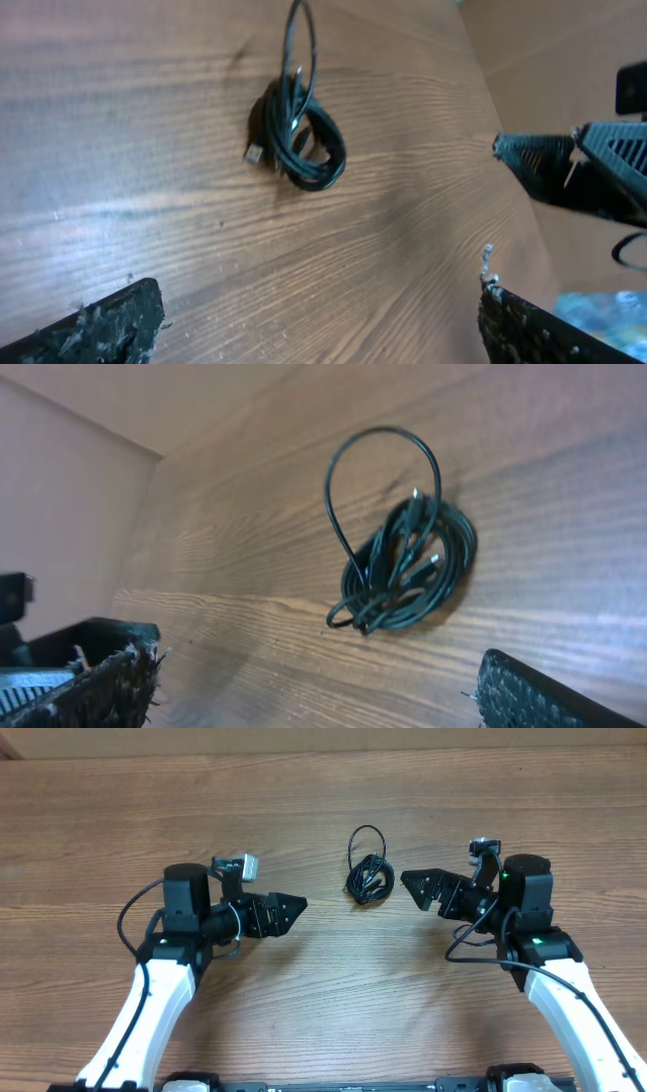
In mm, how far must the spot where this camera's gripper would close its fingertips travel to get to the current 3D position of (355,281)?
249

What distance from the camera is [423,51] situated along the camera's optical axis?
62.4 cm

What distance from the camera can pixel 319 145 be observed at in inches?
13.83

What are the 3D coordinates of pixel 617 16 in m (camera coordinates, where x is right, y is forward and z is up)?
(0.632, 0.701, 0.358)

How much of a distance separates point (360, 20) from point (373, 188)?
26.5 centimetres

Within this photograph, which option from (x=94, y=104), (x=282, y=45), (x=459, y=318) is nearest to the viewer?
(x=94, y=104)

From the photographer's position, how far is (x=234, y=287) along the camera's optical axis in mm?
244

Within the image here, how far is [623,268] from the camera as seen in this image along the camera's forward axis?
0.749 meters

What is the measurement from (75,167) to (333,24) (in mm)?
350

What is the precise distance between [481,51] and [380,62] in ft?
1.744

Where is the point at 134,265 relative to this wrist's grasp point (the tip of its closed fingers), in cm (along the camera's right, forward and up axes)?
(-11.8, 10.8, -1.8)

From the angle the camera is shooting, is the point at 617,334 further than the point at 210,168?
Yes

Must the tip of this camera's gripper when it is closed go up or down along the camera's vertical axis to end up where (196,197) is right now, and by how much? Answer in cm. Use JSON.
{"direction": "up", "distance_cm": 2.3}

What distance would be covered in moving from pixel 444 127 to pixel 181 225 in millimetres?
505

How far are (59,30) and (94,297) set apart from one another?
0.171 metres

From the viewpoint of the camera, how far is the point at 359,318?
0.324 meters

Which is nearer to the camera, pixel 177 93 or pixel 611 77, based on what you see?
pixel 177 93

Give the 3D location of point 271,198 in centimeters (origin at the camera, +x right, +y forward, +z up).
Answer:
(-4.7, 29.0, -1.4)

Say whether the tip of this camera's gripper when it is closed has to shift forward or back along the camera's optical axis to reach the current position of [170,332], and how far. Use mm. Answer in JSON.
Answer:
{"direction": "forward", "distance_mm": 112}

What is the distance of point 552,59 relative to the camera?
780 millimetres

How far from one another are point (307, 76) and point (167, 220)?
8.81 inches

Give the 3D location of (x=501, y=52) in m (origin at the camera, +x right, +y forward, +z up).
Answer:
(0.458, 0.843, 0.339)

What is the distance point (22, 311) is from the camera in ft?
0.540

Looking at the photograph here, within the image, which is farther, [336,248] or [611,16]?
[611,16]

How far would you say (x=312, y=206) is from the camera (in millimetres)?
321

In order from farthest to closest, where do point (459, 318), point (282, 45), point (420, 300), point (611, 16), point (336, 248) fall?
point (611, 16)
point (459, 318)
point (420, 300)
point (282, 45)
point (336, 248)

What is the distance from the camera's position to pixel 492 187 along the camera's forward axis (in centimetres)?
68.0
